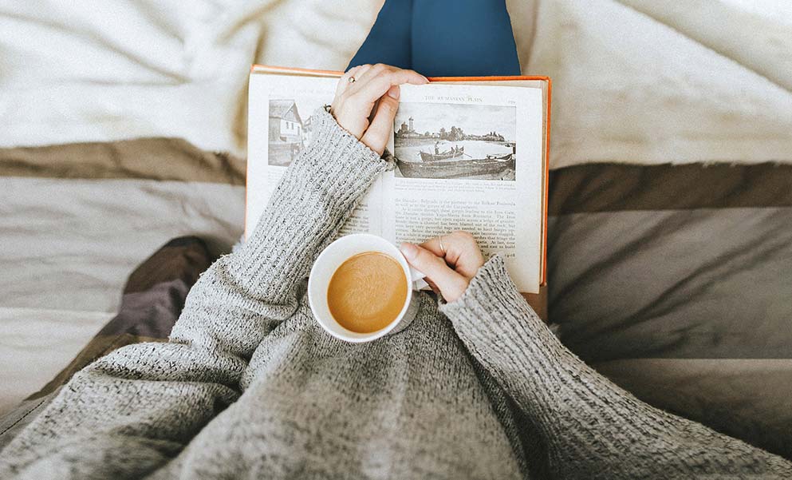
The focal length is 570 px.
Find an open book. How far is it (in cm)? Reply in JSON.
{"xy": [434, 159], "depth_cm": 56.3}
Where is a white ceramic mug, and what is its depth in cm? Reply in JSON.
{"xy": [332, 265], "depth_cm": 50.1}
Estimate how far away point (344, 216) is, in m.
0.564
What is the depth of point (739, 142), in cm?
65.4
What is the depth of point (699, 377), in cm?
58.3
